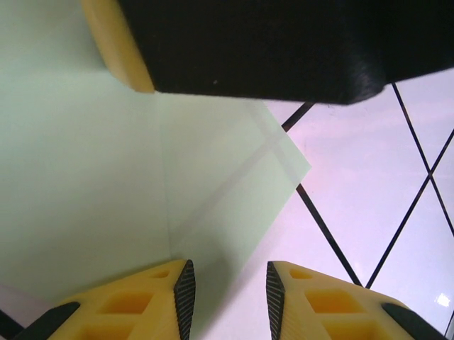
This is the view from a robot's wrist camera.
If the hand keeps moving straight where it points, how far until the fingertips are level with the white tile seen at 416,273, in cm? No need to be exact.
6 centimeters
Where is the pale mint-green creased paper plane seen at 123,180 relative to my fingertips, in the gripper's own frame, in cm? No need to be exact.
left: 3 centimeters / up: 3 centimeters / forward: 1 centimeter
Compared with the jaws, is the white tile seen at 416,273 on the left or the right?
right
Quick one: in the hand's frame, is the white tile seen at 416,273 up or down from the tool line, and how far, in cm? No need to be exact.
down: 7 centimeters
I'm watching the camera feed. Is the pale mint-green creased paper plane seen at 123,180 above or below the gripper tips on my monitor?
above
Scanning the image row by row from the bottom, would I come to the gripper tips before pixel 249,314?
no
